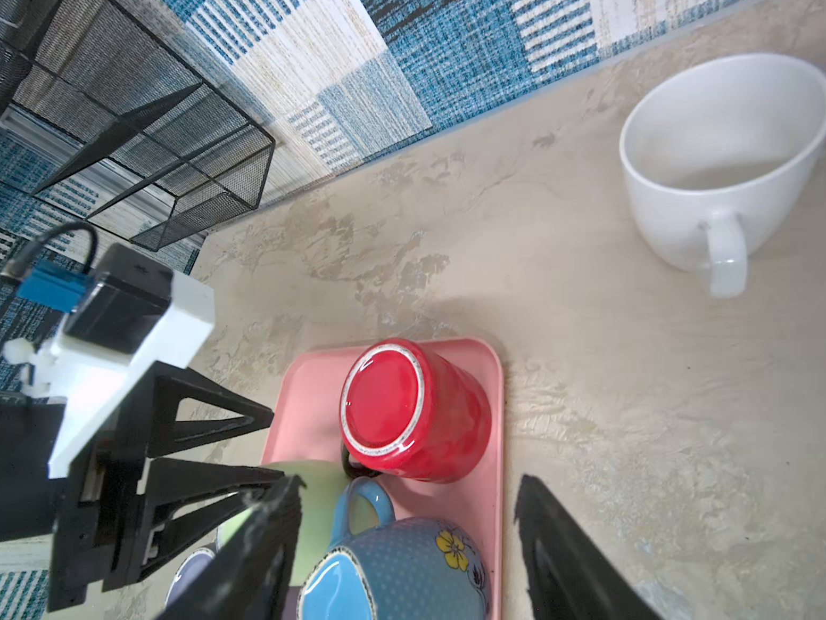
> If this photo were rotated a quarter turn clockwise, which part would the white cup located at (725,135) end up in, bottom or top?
bottom
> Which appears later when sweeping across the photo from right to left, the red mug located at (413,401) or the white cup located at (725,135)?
the red mug
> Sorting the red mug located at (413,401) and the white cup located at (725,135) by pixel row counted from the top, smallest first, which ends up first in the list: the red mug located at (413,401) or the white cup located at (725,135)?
the white cup
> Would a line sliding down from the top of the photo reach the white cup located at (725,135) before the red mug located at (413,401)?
yes
